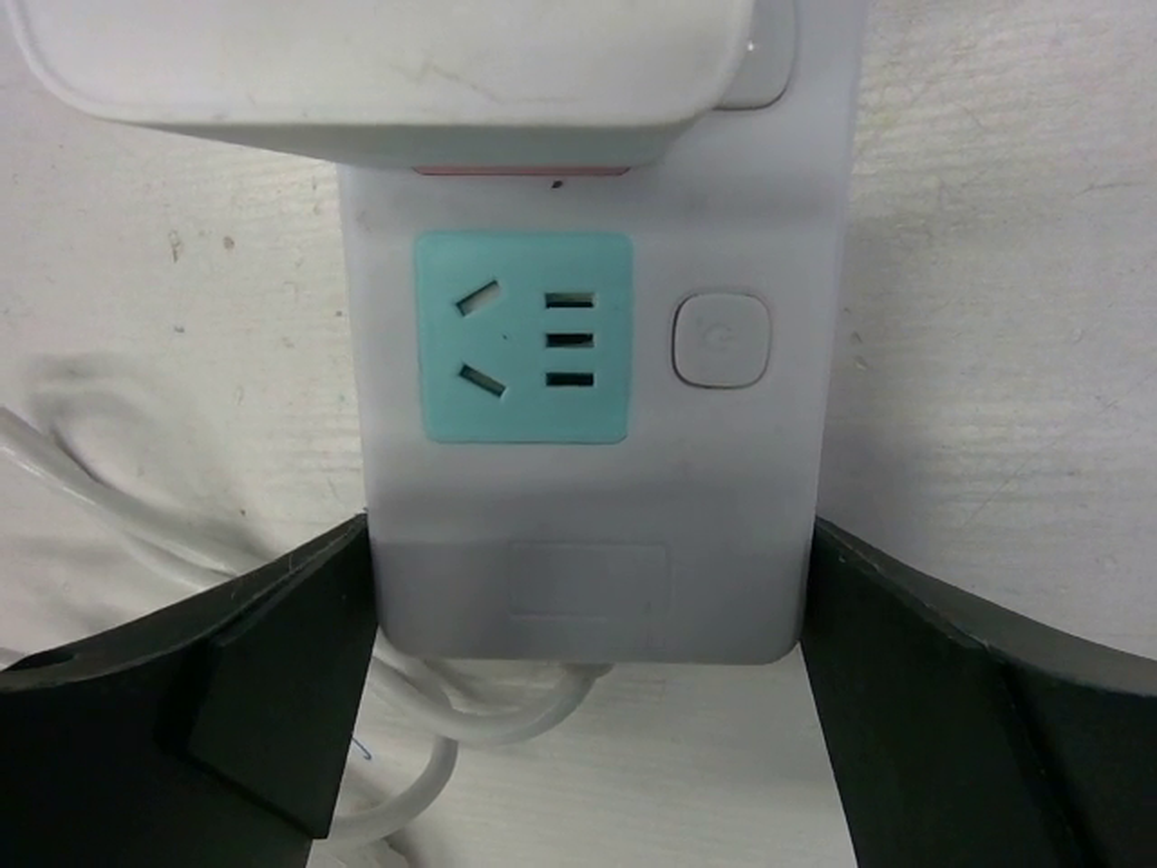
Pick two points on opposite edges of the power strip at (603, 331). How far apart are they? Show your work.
Actual span ~ 7.4 cm
Endpoints: (353, 328), (830, 334)
Span in the image = sqrt((830 - 353)**2 + (334 - 328)**2) = 477 px
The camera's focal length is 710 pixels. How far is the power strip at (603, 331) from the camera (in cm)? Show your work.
Distance = focal length * actual span / span in the image = 710 * 7.4 / 477 = 11.0 cm
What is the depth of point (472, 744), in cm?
18.8
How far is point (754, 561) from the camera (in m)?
0.121
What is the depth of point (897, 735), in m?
0.097
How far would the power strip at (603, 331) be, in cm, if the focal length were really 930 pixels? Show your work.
Distance = focal length * actual span / span in the image = 930 * 7.4 / 477 = 14.4 cm
